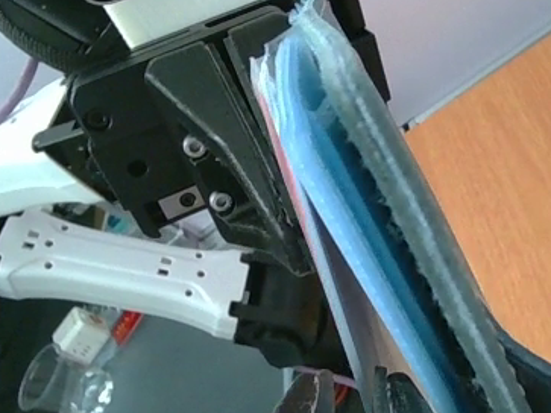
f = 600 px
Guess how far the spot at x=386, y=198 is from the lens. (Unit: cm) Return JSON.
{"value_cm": 8.3}
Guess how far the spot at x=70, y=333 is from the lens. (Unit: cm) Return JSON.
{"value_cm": 93.0}
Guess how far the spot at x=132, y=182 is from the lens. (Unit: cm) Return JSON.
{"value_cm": 20.8}
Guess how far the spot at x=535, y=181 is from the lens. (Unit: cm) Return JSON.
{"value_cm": 52.9}
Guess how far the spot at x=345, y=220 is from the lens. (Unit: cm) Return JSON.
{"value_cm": 8.3}
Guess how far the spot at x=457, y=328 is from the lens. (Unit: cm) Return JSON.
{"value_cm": 8.2}
